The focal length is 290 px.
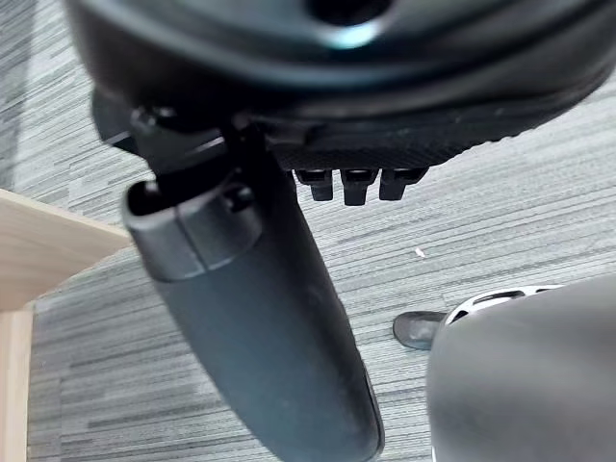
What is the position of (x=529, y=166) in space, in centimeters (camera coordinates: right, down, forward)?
(41.9, -13.3, 56.4)

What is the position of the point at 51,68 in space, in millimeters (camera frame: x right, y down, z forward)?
(-1027, -647, 1110)

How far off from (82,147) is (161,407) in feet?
2.758

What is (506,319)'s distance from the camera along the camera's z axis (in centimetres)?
16.6

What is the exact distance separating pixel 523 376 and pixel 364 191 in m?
0.112

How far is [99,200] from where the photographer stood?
0.867 m

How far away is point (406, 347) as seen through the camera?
0.559m

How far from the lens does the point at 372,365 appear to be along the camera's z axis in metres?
0.569

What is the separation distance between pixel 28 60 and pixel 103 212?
0.952m

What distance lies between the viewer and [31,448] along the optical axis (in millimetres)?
739

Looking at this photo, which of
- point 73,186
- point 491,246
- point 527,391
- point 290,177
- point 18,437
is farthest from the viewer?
point 73,186

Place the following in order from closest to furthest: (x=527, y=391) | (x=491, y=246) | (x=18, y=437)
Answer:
(x=527, y=391), (x=491, y=246), (x=18, y=437)

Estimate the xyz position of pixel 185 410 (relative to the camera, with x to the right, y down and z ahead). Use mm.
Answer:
(-291, 397, 653)

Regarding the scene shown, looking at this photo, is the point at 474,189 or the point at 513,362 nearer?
the point at 513,362

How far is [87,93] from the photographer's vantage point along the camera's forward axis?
1.003 m

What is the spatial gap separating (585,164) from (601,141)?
5.4 centimetres

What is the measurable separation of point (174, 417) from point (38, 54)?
151.3 centimetres

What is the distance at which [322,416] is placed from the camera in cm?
7.1

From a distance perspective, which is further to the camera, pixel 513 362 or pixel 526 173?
pixel 526 173

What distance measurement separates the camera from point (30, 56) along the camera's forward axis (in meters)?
1.187

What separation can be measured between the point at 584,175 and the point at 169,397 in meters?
0.975

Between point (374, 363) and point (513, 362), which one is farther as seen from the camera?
point (374, 363)

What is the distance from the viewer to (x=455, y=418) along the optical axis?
0.144 meters
